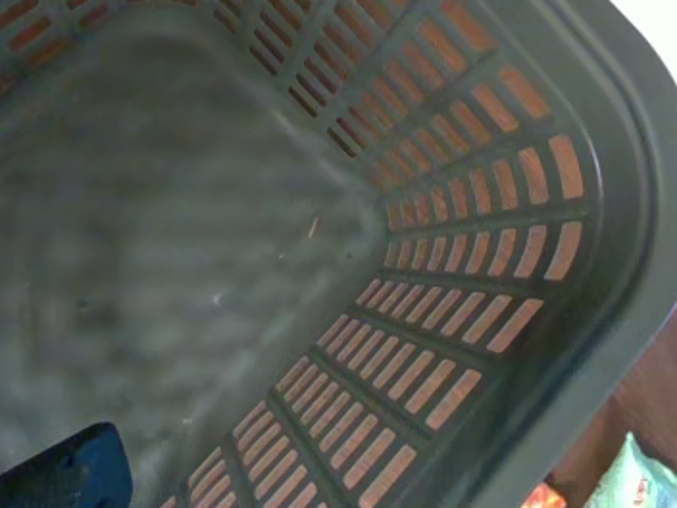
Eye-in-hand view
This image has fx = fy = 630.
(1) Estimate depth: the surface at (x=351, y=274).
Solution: 43.3 cm
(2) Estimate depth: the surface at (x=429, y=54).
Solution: 27.0 cm
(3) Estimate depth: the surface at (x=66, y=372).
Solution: 40.6 cm
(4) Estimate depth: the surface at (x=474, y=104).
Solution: 27.0 cm
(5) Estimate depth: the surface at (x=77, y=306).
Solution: 40.8 cm
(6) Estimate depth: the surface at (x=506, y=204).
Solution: 28.7 cm
